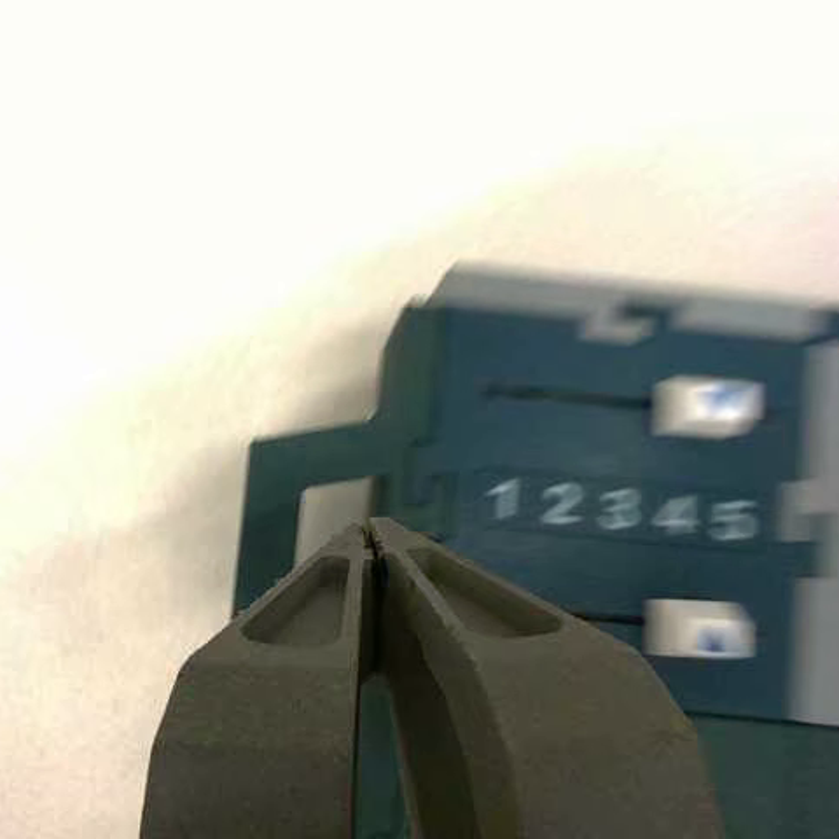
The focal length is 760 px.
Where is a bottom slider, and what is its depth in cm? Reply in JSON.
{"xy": [696, 630], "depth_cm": 19.3}
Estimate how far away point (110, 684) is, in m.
0.28
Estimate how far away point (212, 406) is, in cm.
29.2
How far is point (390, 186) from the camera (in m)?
0.30
